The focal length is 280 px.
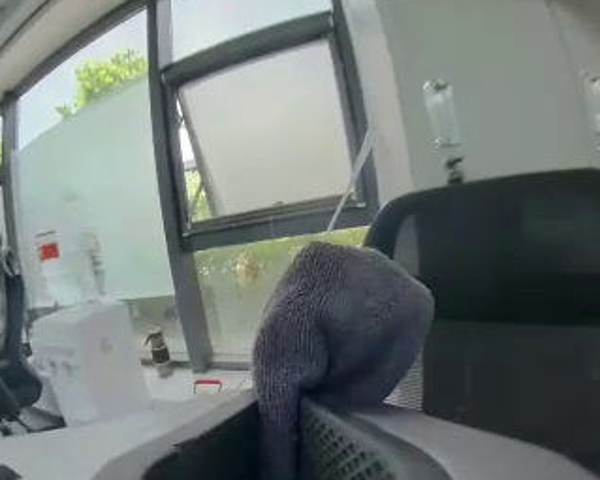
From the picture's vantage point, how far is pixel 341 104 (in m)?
1.212

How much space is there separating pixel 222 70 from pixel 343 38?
2.001 ft

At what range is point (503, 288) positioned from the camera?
298 millimetres

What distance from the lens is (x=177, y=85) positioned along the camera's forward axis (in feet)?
4.362

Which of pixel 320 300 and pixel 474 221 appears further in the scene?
pixel 474 221

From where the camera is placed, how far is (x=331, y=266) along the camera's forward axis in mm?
104

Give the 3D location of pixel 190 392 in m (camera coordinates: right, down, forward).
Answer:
(-0.523, 0.742, 1.222)

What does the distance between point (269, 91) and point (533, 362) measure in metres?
1.393

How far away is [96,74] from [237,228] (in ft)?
4.748

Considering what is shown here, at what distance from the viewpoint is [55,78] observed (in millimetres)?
1537

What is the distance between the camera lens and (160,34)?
126.5 centimetres

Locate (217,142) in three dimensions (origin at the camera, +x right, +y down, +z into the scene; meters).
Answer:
(-0.414, -0.498, 1.369)

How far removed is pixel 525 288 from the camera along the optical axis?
28.1cm

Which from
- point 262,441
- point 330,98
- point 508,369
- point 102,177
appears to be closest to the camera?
point 262,441

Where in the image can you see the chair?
[555,309]

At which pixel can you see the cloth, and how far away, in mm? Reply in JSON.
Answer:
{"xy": [330, 330], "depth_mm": 99}

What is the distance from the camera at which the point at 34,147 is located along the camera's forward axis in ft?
5.333

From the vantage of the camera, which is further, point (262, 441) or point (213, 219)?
point (213, 219)

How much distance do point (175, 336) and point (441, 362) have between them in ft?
4.828
